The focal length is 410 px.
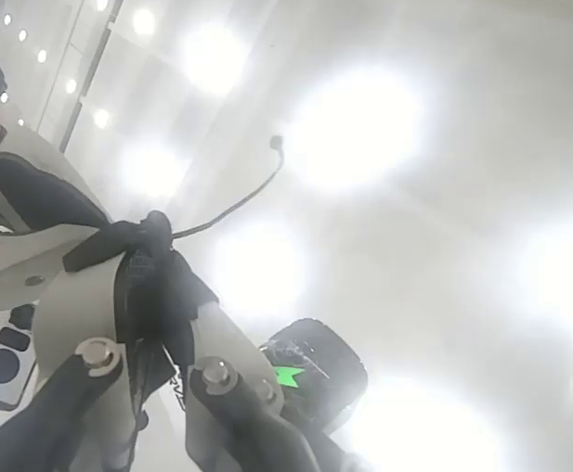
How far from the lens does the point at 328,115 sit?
3947 mm

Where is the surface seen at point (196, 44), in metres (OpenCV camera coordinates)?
(-1.096, -2.197, 4.842)

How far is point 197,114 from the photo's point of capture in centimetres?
479.3

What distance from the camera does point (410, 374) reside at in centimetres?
343.0

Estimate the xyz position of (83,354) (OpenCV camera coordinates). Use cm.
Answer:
(-4.4, 2.6, 8.0)

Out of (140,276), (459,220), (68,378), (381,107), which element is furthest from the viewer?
(381,107)

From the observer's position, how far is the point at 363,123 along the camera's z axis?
379.3 centimetres

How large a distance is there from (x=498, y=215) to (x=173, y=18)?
4.089 m

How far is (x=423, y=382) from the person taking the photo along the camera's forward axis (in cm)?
339.6

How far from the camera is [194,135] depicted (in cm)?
477.8

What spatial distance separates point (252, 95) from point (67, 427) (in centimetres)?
454.5

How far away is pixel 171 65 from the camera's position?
4.989m

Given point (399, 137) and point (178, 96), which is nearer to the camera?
point (399, 137)

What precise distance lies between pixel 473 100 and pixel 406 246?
3.539 feet

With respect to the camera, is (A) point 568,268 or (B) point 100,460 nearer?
(B) point 100,460

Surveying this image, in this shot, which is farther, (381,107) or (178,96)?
(178,96)

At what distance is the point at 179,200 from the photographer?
15.794 feet

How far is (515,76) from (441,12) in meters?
0.763

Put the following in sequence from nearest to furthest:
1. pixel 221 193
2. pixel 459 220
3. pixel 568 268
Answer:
pixel 568 268 < pixel 459 220 < pixel 221 193

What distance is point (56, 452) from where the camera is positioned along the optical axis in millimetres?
63

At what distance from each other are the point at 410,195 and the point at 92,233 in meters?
3.562

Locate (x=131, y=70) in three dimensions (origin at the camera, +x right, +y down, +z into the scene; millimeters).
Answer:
(-2080, -2196, 5291)

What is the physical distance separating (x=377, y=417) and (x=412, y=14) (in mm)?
3149
